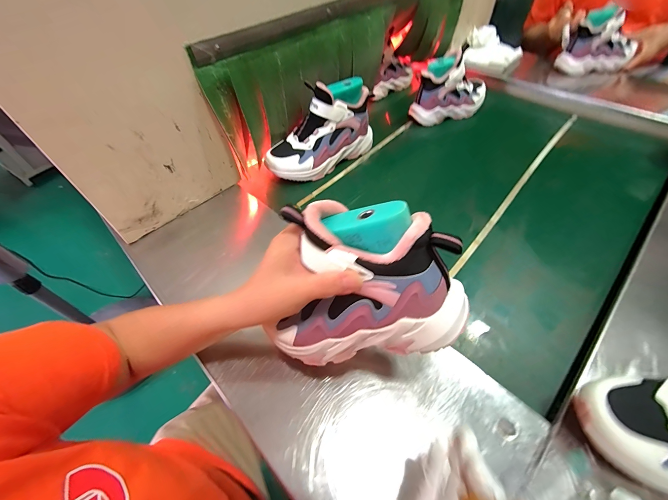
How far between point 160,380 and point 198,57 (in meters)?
1.15

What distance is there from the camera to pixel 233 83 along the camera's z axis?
1.596 feet

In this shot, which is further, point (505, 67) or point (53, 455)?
point (505, 67)

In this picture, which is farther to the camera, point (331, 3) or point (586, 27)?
point (586, 27)

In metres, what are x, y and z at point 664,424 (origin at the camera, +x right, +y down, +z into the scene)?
(0.294, 0.155, 0.261)

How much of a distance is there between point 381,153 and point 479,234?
11.93 inches

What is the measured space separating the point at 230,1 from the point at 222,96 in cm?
13.8

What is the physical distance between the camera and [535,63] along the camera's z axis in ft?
3.24

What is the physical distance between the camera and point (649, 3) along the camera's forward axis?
828mm

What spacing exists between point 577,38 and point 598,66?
110mm

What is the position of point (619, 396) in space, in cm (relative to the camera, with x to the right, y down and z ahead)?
(27.1, 14.0, 27.8)

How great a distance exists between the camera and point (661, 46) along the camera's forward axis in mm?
789

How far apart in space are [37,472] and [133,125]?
41.3cm

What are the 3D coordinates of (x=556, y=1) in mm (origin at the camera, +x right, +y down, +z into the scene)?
(754, -844, 996)

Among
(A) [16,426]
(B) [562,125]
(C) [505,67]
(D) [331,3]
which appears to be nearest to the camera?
(A) [16,426]

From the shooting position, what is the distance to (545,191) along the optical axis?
598 mm

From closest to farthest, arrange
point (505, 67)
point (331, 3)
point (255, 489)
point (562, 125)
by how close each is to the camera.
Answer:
point (255, 489)
point (331, 3)
point (562, 125)
point (505, 67)

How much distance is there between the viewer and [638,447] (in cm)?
26.1

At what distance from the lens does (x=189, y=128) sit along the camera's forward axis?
47.8cm

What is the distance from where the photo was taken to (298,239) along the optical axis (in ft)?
0.88

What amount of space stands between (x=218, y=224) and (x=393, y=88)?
0.68 m

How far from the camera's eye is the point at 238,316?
0.940 ft
